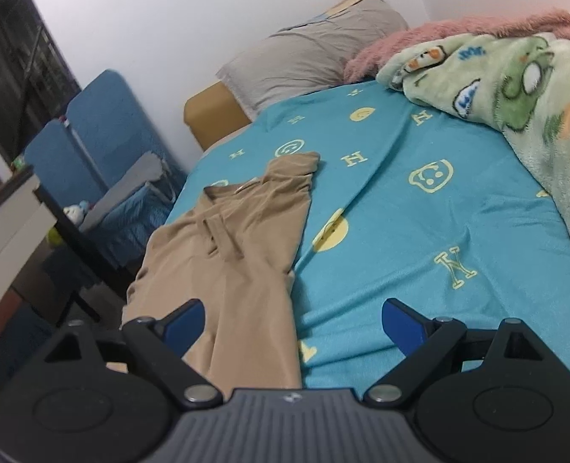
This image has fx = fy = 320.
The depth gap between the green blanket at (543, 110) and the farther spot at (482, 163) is 138 mm.
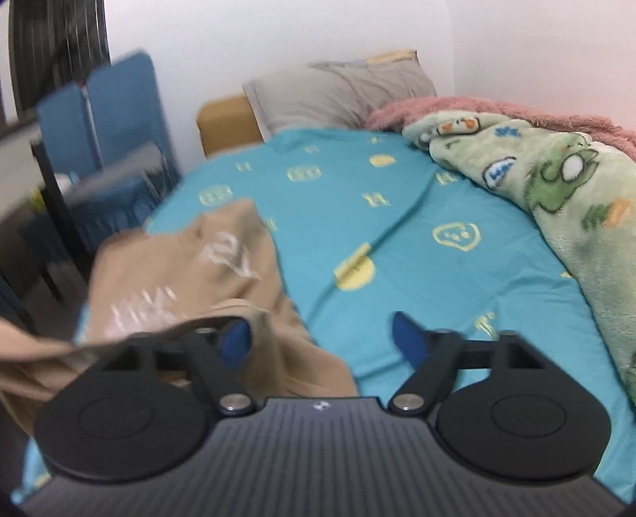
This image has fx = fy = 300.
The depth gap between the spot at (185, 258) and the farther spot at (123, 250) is 54 mm.
